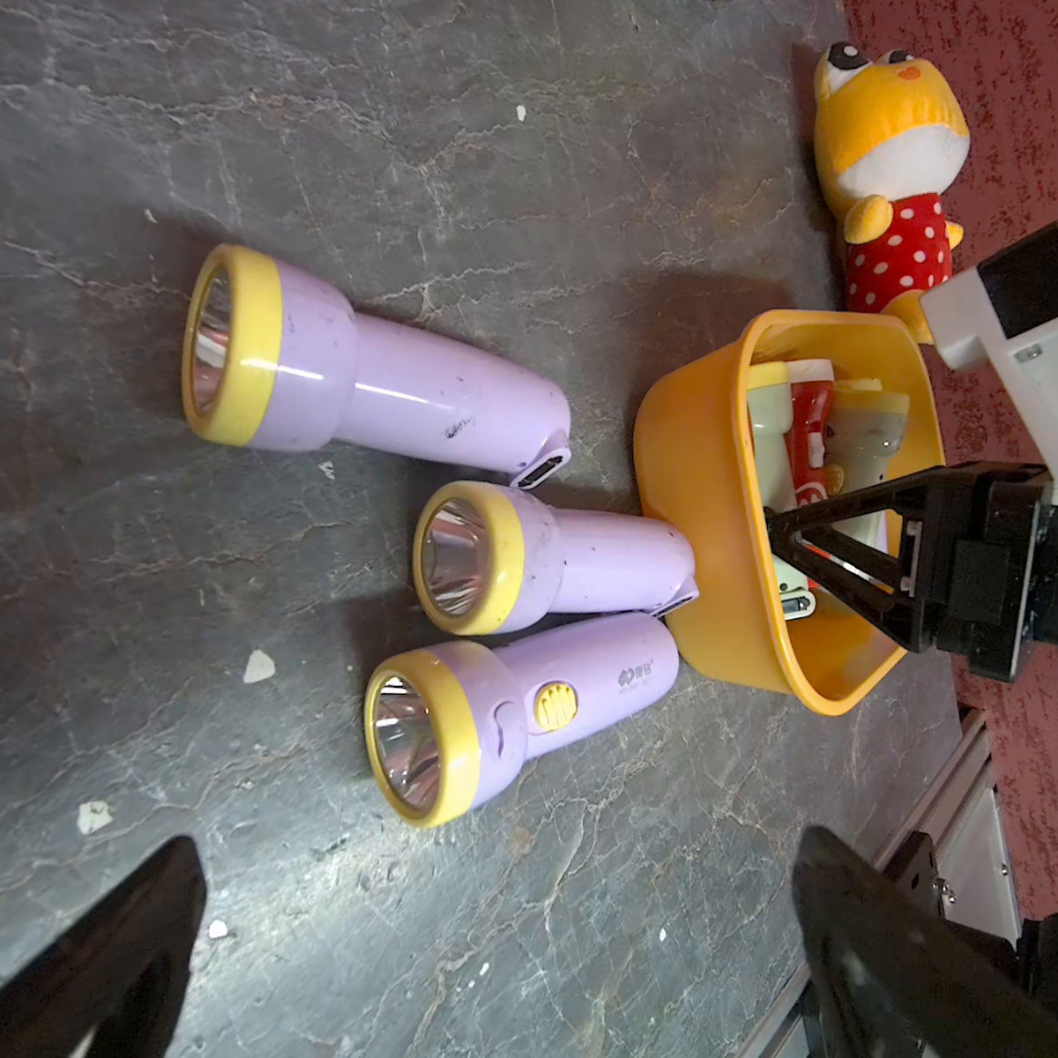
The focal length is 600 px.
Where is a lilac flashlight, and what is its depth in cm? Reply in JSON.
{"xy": [302, 372], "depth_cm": 14.2}
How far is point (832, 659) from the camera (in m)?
0.301
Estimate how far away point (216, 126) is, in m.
0.178
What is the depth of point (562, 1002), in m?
0.225
